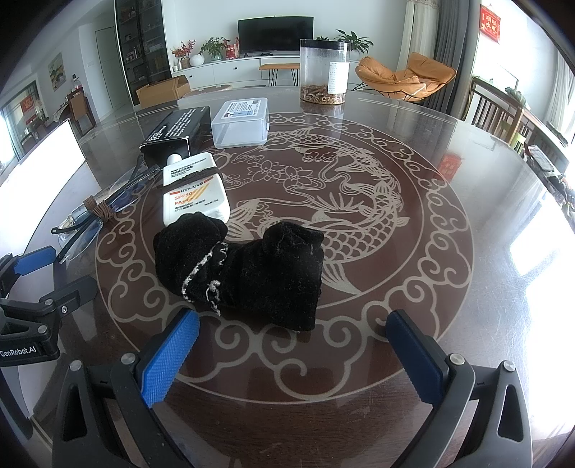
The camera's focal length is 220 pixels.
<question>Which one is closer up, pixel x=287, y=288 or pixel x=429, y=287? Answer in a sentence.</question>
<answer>It's pixel x=287, y=288.</answer>
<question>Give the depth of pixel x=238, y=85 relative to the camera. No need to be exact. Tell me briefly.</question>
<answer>About 217 cm from the camera.</answer>
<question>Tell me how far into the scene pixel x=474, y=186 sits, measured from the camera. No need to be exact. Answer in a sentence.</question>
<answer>It's 20 cm away.</answer>
